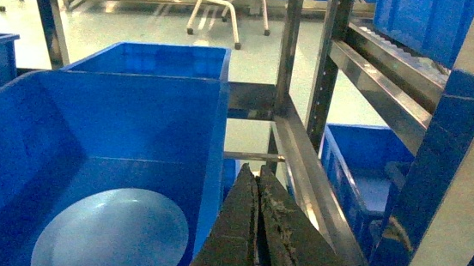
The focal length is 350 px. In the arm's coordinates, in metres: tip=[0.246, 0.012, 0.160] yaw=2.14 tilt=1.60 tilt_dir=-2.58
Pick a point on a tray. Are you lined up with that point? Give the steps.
Tray: pixel (111, 241)
Going straight down, the gripper lands: below the picture
Error right in the picture ≈ -0.148 m
Error up in the picture ≈ 0.227 m
Picture right, in the arm's axes = (cos(yaw), sin(yaw)) = (cos(2.14), sin(2.14)) = (-0.539, 0.842)
Picture up, in the arm's axes = (-sin(yaw), cos(yaw)) = (-0.842, -0.539)
Move = error right * picture right + error up * picture up = -0.148 * (-0.539, 0.842) + 0.227 * (-0.842, -0.539) = (-0.111, -0.247) m
New position = tip + move = (0.246, 0.012) + (-0.111, -0.247) = (0.135, -0.235) m
Distance to move = sqrt((-0.111)^2 + (-0.247)^2) = 0.271 m
Lined up (within 0.02 m)? 0.271 >= 0.02, so no
